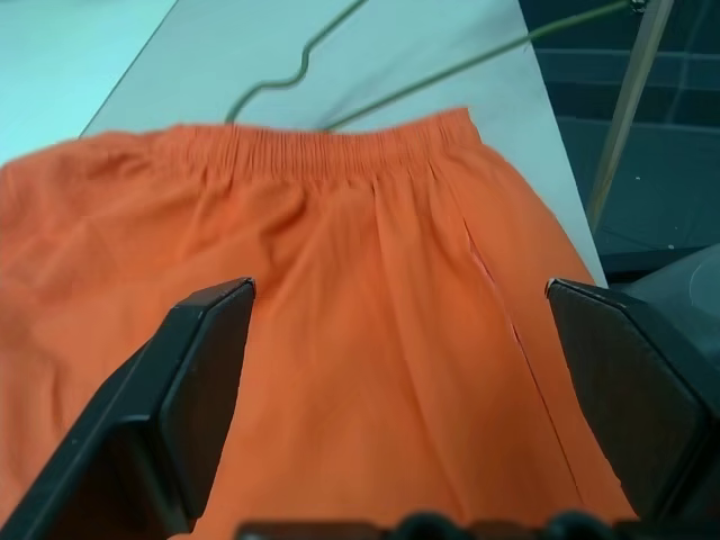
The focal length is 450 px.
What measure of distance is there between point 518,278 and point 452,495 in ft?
0.298

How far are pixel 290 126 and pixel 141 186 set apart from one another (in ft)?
0.404

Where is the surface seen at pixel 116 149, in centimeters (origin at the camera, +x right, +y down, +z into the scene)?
(-14.5, -7.2, 26.2)

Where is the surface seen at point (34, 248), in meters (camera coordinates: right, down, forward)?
(-0.177, -0.012, 0.238)

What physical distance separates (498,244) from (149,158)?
0.205 metres

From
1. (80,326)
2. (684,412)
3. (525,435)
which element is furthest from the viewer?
(80,326)

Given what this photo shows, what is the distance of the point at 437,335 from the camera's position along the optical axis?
0.612 ft

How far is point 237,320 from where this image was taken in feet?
0.302

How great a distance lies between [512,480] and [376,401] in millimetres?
57

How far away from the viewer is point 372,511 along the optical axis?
15.6cm

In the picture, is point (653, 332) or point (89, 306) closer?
point (653, 332)

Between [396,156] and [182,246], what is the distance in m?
0.127

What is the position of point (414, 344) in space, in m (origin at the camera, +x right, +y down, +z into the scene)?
(0.022, 0.031, 0.185)

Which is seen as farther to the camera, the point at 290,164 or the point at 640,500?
the point at 290,164

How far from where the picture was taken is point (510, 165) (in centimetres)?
23.8

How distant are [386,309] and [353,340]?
0.020 metres

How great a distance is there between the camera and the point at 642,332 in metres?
0.072

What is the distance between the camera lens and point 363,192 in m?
0.245

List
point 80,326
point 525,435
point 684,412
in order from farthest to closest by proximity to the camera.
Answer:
point 80,326
point 525,435
point 684,412

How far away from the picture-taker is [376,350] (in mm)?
190

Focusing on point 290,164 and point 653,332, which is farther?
point 290,164

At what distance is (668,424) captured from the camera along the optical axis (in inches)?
2.56

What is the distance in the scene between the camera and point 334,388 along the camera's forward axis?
0.608 feet
